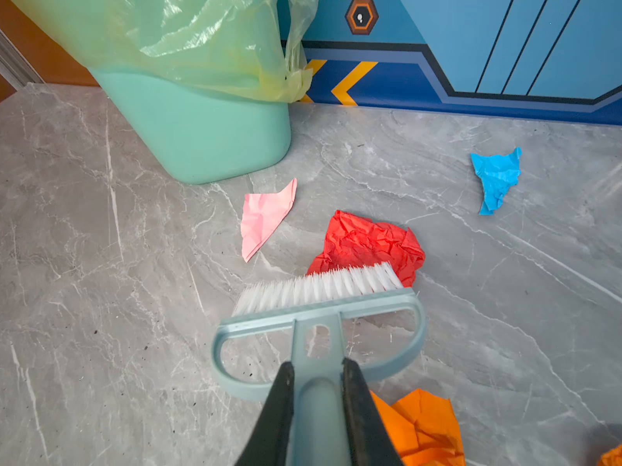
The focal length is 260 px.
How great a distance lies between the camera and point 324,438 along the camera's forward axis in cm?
6.3

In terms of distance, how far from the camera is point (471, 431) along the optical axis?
199mm

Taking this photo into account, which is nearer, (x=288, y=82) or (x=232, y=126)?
(x=288, y=82)

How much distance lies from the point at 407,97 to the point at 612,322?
37.3cm

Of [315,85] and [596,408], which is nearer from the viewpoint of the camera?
[596,408]

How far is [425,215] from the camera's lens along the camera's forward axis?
307 mm

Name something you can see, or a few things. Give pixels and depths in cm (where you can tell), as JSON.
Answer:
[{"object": "brush", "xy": [318, 311]}, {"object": "bin", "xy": [204, 137], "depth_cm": 30.4}, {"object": "tightly crumpled red scrap", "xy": [367, 242], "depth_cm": 26.8}, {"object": "twisted blue scrap", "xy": [496, 178], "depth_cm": 32.1}, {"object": "creased orange scrap", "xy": [423, 427], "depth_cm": 19.2}, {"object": "flat pink scrap", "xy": [266, 218], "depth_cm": 32.4}]

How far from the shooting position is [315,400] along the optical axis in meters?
0.074

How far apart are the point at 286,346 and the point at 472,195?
0.273 metres

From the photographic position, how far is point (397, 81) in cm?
42.2

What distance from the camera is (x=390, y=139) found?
1.261 feet

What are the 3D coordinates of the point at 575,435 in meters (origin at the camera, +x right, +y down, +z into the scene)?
(0.196, 0.139, 0.192)

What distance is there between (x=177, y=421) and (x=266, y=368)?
7.8 cm

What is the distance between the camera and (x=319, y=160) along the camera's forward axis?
373mm

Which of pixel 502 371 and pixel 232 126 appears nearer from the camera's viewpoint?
pixel 502 371

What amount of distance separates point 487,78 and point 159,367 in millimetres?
545

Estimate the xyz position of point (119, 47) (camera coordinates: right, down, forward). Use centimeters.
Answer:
(-14.7, -13.4, 20.2)

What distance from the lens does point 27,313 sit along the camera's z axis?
28.8 centimetres
